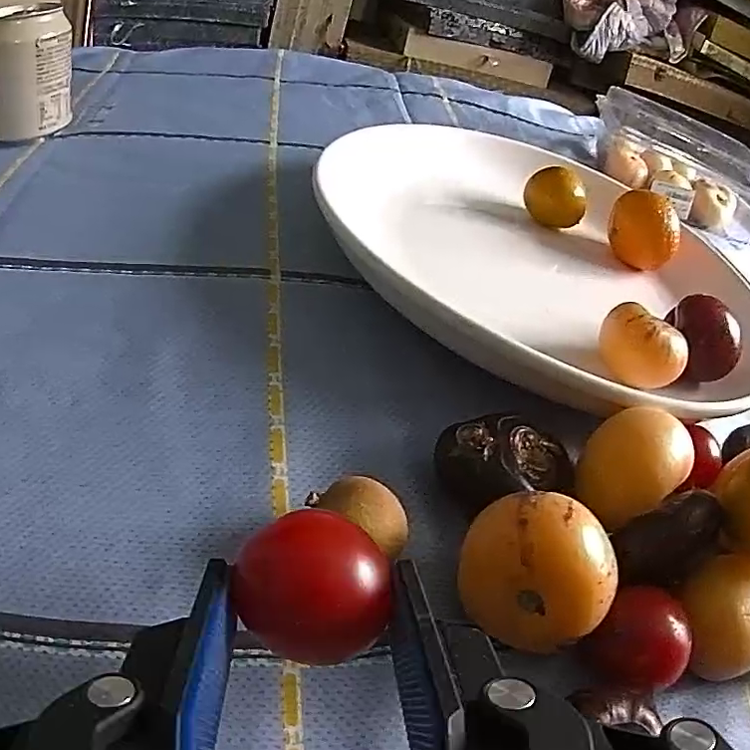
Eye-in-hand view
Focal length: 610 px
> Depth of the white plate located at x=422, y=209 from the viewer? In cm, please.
~32.3 centimeters
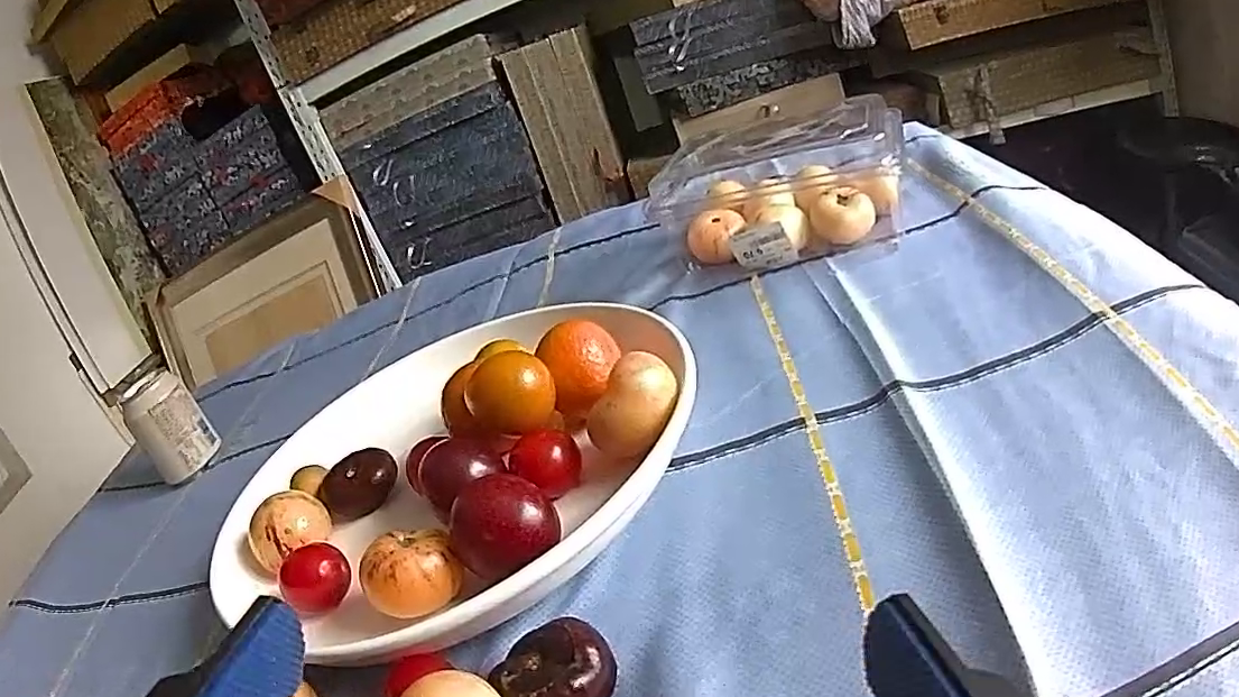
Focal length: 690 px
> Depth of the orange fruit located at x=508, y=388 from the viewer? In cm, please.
~29.5 centimeters
